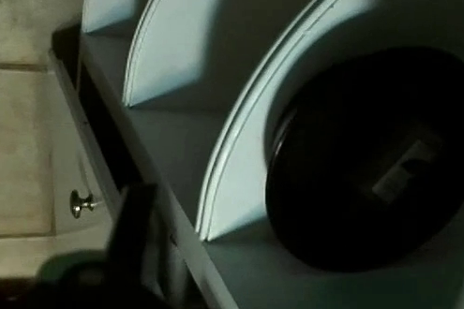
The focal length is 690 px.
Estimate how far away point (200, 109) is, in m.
0.785
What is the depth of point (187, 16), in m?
0.733
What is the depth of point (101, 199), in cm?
66.5
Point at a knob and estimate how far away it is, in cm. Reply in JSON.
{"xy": [82, 203], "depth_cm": 69.6}
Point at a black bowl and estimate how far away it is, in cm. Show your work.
Location: (376, 159)
Edge pixels: (365, 271), (390, 49)
Size in pixels = sqrt((390 - 365)^2 + (271 - 49)^2) = 223 px
Actual size: about 17.2 cm
Distance from the camera = focal length * actual size / size in pixels = 690 * 17.2 / 223 = 53.2 cm
